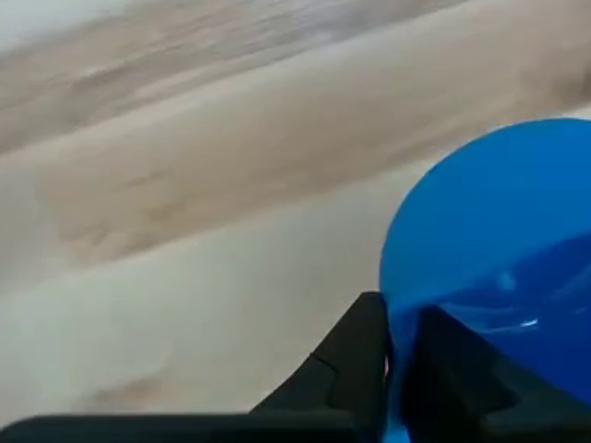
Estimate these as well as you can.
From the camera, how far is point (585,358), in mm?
118 mm.
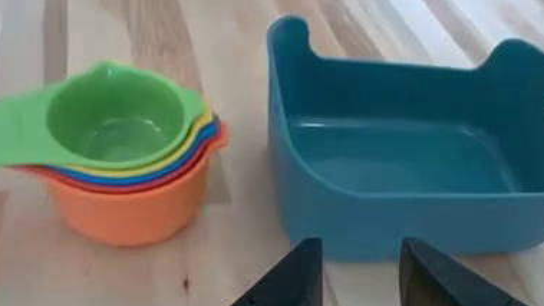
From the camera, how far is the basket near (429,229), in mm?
229 mm.
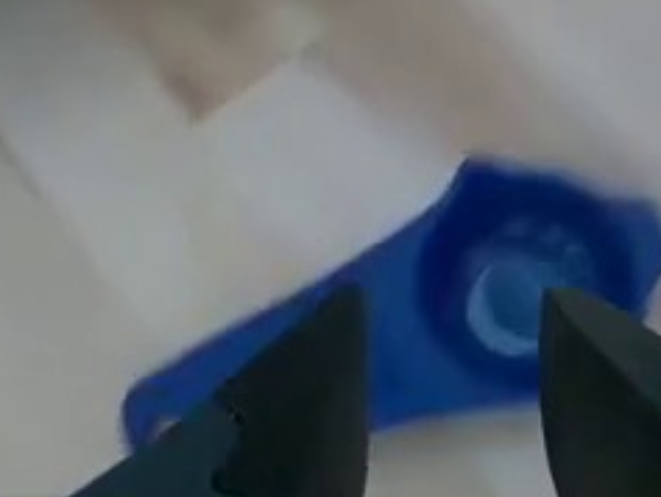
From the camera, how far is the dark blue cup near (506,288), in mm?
220 mm.
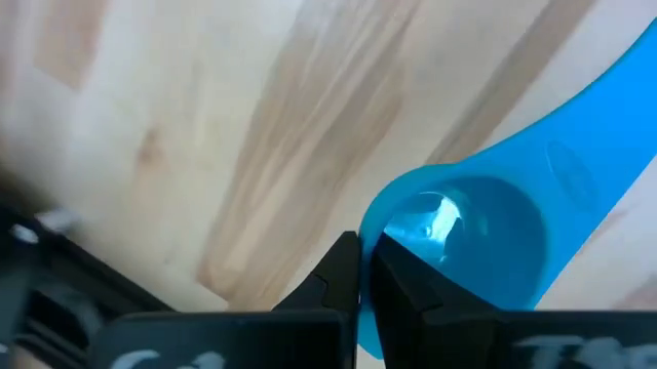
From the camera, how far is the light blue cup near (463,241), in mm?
122 mm.
